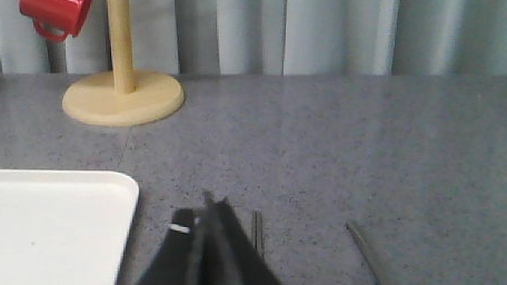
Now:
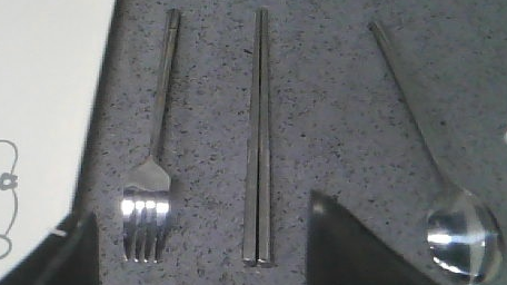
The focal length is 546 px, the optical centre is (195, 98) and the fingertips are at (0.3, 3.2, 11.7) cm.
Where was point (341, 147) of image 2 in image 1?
out of view
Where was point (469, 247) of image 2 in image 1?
out of view
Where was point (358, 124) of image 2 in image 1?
out of view
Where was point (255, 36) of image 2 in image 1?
[251, 232]
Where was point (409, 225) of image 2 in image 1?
out of view
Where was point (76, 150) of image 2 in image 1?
out of view
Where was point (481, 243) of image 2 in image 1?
out of view
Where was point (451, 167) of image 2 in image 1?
out of view
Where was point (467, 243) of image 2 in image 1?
out of view
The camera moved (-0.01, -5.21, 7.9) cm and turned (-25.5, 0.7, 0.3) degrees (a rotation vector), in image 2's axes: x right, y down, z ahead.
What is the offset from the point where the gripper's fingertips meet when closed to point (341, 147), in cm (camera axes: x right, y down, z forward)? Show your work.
Same point in image 1: out of view, so can't triangulate
Depth by eye ≈ 31.2 cm
Right of the camera = (x - centre x) · depth / focal length = (341 - 195) · 31.2 / 546 = 8.3 cm
Down from the camera = (y - centre y) · depth / focal length = (147 - 98) · 31.2 / 546 = 2.8 cm
From the fingertips = (right, down, depth) - fingertips = (8.3, 2.8, 31.2) - (0.3, 3.2, 11.7) = (8.0, -0.4, 19.5) cm
Would the fingertips close on that exact spot? no
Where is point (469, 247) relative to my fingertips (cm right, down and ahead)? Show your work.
Same point in image 1: out of view, so can't triangulate
Depth by eye ≈ 27.1 cm
Right of the camera = (x - centre x) · depth / focal length = (469 - 195) · 27.1 / 546 = 13.6 cm
Down from the camera = (y - centre y) · depth / focal length = (247 - 98) · 27.1 / 546 = 7.4 cm
From the fingertips = (right, down, depth) - fingertips = (13.6, 7.4, 27.1) - (0.3, 3.2, 11.7) = (13.3, 4.2, 15.4) cm
Would the fingertips close on that exact spot? no
